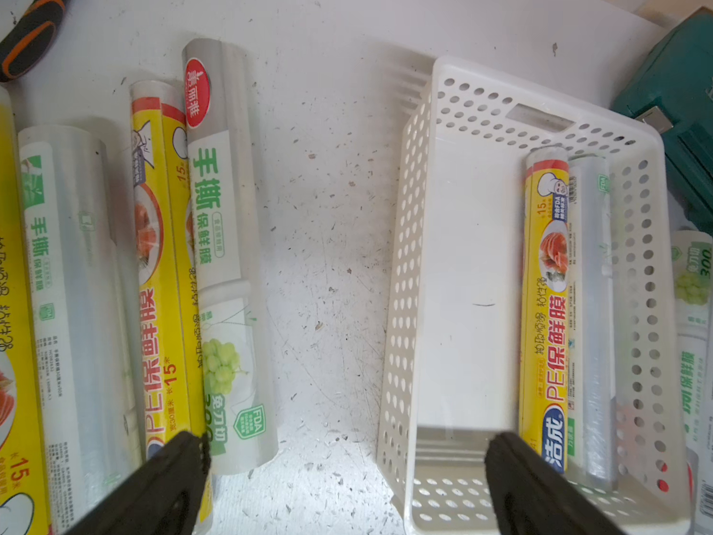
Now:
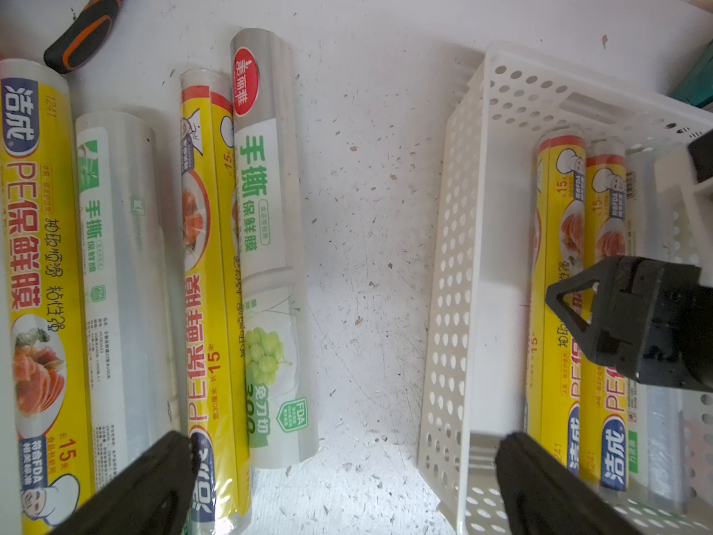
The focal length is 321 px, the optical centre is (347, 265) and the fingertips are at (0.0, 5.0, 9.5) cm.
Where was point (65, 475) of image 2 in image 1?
[17, 494]
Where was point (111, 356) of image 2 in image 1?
[62, 374]
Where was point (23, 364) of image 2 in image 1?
out of view
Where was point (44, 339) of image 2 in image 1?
out of view
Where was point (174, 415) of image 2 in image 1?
[131, 428]
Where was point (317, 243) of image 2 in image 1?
[277, 251]
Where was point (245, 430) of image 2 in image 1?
[204, 438]
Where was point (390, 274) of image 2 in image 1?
[349, 279]
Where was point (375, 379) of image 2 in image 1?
[335, 381]
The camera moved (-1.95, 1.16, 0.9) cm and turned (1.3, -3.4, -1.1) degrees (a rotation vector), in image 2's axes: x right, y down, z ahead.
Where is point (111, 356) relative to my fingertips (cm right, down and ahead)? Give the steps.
Match in image 1: (62, 374)
Lens distortion: small
Corrected for the turn = (62, 374) rotated by (-1.3, 3.4, 1.1) degrees = (90, 372)
Parallax in x = 90 - 111 = -21 px
Pixels from centre = 90 - 347 = -257 px
Depth = (focal length * move right - pixels from centre * move ahead) / parallax = (321 * (-1.95) - (-257) * 0.9) / (-21) = (-625.95 - (-231.3)) / (-21) = -394.65 / (-21) = 18.8 cm
Right of the camera ~ -13.8 cm
Down from the camera ~ 4.9 cm
From the fingertips = (right, down, depth) - fingertips = (-13.8, 4.9, 18.8) - (0.0, 5.0, 9.5) = (-13.8, -0.1, 9.3) cm
Would the fingertips close on that exact spot? no
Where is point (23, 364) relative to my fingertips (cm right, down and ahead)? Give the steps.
Match in image 1: out of view, so can't triangulate
Depth by eye ~ 19.2 cm
Right of the camera ~ -19.4 cm
Down from the camera ~ 5.5 cm
From the fingertips = (right, down, depth) - fingertips = (-19.4, 5.5, 19.2) - (0.0, 5.0, 9.5) = (-19.4, 0.5, 9.7) cm
Would the fingertips close on that exact spot? no
